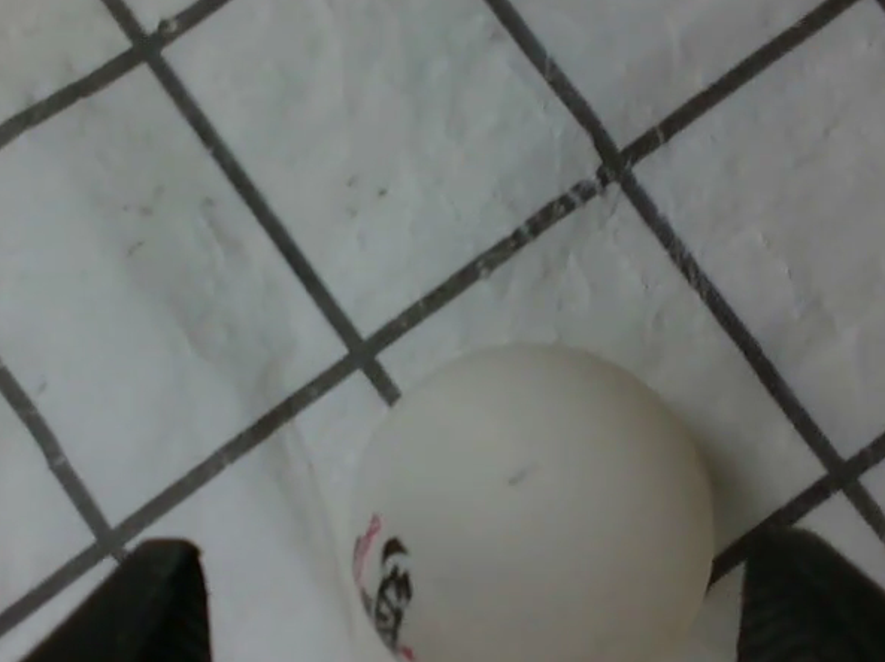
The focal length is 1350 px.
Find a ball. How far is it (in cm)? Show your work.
Position in the image: (530, 553)
Edges: (357, 532), (714, 532)
Apparent span = 714 − 357 = 357 px
Real span ≈ 3.8 cm
Depth = focal length × real span / apparent span = 1350 × 3.8 / 357 = 14.4 cm
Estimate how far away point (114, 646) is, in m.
0.095
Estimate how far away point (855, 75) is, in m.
0.170
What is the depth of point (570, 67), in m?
0.169
